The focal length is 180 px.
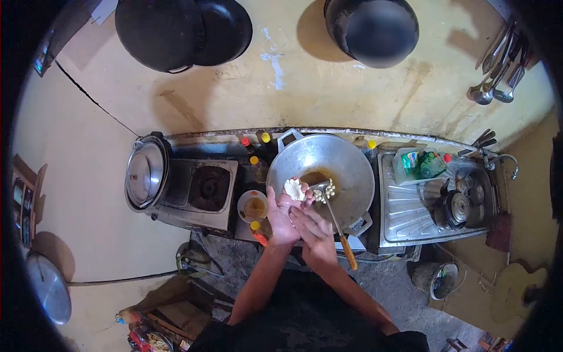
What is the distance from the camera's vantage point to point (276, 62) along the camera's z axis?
0.412 meters

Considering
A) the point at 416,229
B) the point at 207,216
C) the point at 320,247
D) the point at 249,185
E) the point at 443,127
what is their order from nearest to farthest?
the point at 320,247
the point at 443,127
the point at 416,229
the point at 207,216
the point at 249,185

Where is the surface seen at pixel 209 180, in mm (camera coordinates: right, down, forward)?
(-389, 15, 823)

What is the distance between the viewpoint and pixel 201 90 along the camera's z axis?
0.516 meters

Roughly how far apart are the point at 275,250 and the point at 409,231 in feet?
1.968

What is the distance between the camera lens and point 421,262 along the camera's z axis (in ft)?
3.479

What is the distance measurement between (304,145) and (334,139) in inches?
4.87

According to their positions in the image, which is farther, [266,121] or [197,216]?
[197,216]

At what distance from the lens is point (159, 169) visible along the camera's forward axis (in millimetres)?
701

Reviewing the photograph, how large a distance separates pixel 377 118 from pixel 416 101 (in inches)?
6.58

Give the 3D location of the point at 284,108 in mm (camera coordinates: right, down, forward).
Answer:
(-17, -242, 606)

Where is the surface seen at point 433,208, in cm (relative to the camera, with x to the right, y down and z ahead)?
(66.0, 14.4, 61.7)

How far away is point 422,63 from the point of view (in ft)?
0.999

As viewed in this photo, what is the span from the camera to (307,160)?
0.731 metres

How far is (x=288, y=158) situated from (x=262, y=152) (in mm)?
128

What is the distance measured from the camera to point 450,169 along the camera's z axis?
66.3cm

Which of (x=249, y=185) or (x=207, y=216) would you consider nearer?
(x=207, y=216)

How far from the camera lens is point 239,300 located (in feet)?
1.098

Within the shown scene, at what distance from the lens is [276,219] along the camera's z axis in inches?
14.50

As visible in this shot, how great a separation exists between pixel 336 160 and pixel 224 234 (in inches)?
23.37

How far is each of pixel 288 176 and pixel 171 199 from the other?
0.639 m

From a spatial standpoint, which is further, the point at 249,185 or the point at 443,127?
the point at 249,185

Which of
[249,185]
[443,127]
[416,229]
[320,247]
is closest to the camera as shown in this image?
[320,247]
